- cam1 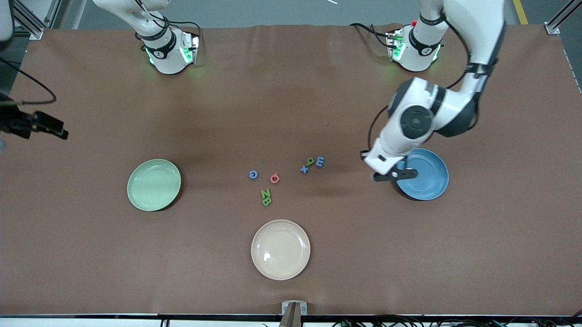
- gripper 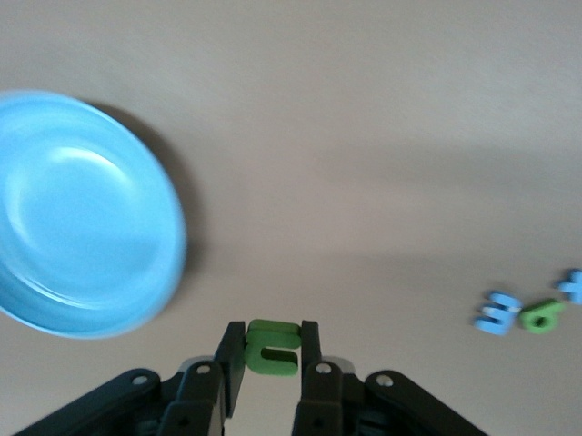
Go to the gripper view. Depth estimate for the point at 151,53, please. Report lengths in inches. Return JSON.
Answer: {"result_in": 10.3}
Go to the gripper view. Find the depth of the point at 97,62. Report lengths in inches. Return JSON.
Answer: {"result_in": 10.4}
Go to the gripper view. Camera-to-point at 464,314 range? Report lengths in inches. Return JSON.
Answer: {"result_in": 12.2}
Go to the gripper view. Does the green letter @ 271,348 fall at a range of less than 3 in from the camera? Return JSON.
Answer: {"result": false}
